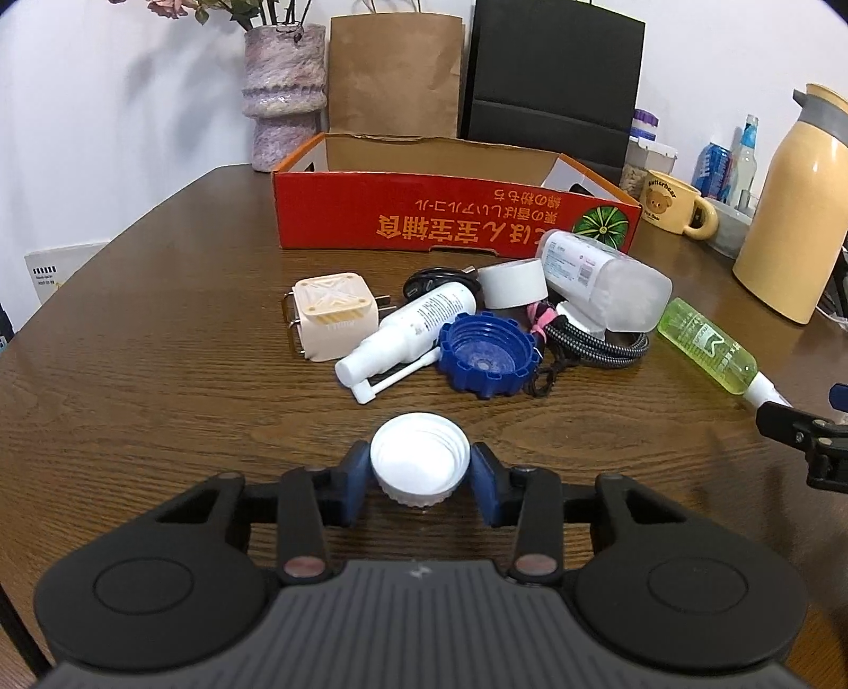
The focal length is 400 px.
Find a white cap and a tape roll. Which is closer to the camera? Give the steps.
White cap: at (419, 453), depth ~ 15.0 cm
Tape roll: at (517, 283), depth ~ 24.1 cm
Compare the depths: 15.0 < 24.1
Answer: white cap
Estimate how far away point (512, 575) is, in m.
0.06
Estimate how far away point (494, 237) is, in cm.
32.5
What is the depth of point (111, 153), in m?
0.56
